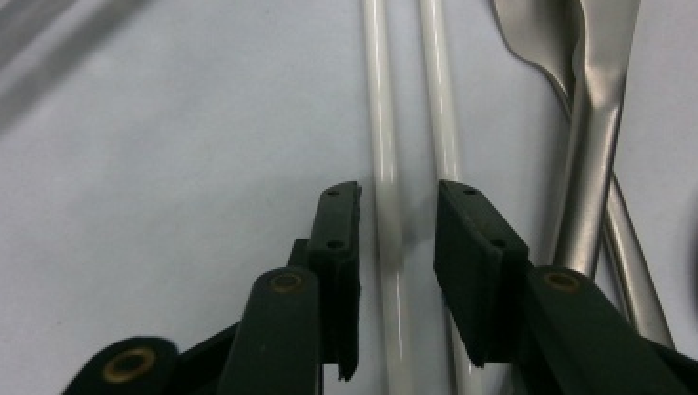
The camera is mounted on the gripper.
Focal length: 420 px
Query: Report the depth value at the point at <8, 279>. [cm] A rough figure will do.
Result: I'd estimate 11 cm.
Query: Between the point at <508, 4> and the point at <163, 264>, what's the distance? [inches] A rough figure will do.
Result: Best guess: 5 in.
